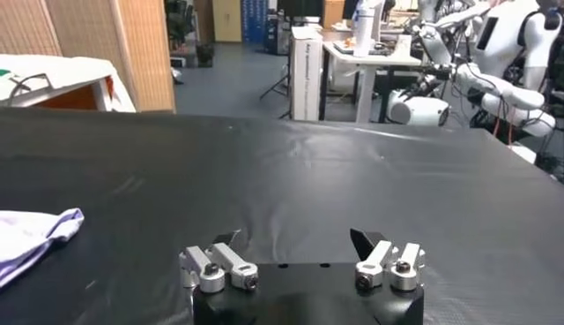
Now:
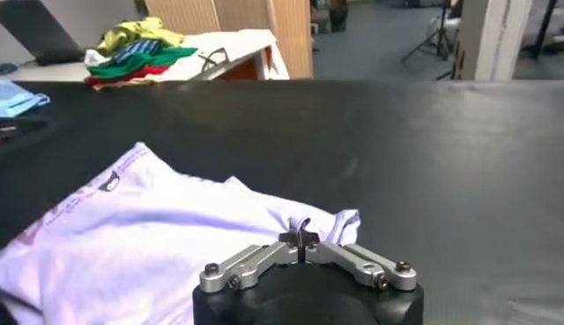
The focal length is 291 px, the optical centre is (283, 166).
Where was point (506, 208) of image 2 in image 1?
[223, 206]
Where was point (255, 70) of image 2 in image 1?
[93, 99]
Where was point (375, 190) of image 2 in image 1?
[137, 202]
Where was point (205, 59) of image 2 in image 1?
[17, 84]
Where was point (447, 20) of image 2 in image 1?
[290, 68]
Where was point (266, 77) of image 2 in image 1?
[108, 108]
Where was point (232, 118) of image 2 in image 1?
[25, 146]
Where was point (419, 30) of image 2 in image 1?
[274, 73]
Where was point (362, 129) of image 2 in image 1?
[150, 155]
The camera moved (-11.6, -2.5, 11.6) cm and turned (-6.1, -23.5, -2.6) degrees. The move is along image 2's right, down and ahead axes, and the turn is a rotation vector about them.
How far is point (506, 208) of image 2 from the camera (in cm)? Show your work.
Same point in image 1: (223, 206)
Lens distortion: small
Without the rotation = (223, 206) rotated by (6.1, 23.5, 2.6) degrees = (343, 174)
Disparity in x = 343 − 506 = -163 px
Pixels from centre = 343 − 283 = 60 px
Depth = (focal length × move right − pixels from centre × move ahead) / disparity = (291 × (-11.6) − 60 × 11.6) / (-163) = (-3375.6 − 696) / (-163) = -4071.6 / (-163) = 25.0 cm
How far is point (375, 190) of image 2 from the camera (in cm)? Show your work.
Same point in image 1: (137, 202)
Lens distortion: small
Without the rotation = (137, 202) rotated by (6.1, 23.5, 2.6) degrees = (267, 165)
Disparity in x = 267 − 375 = -108 px
Pixels from centre = 267 − 283 = -16 px
Depth = (focal length × move right − pixels from centre × move ahead) / disparity = (291 × (-11.6) − (-16) × 11.6) / (-108) = (-3375.6 − (-185.6)) / (-108) = -3190 / (-108) = 29.5 cm
